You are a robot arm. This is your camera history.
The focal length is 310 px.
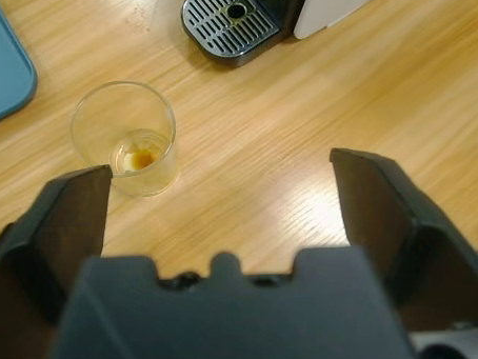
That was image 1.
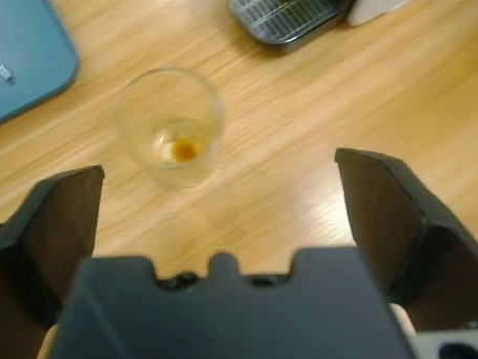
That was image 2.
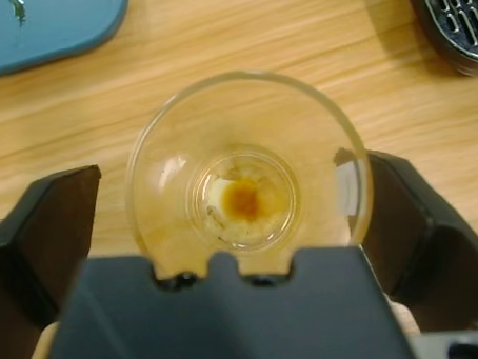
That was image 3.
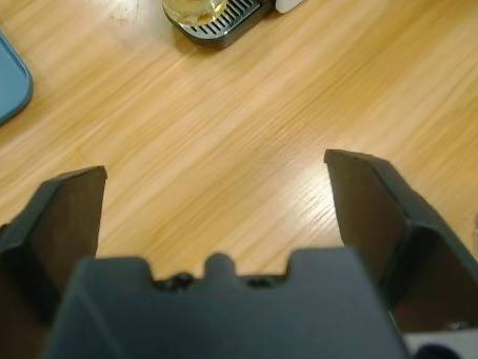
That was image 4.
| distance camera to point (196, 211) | 288mm. |
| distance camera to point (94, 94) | 311mm. |
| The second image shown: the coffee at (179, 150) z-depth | 280mm. |
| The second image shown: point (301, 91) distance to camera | 302mm. |
